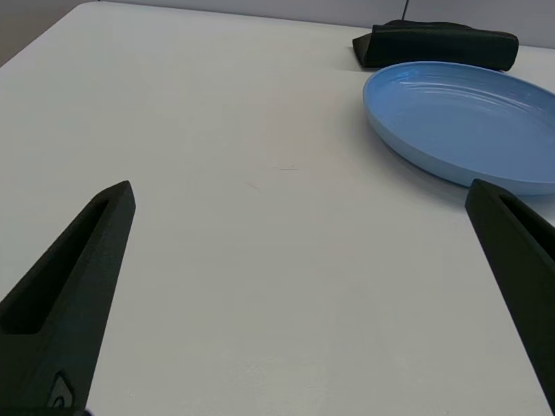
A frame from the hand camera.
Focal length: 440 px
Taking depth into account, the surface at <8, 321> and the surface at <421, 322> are 20.9 cm apart.
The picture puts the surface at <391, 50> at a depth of 48.4 cm.
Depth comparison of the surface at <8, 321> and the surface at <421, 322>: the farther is the surface at <421, 322>.
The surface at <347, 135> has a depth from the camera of 37.7 cm.
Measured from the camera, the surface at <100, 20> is 52.9 cm away.
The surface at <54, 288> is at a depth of 8.5 cm.
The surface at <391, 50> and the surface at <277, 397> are 40.3 cm apart.
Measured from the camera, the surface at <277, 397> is 20.0 cm away.
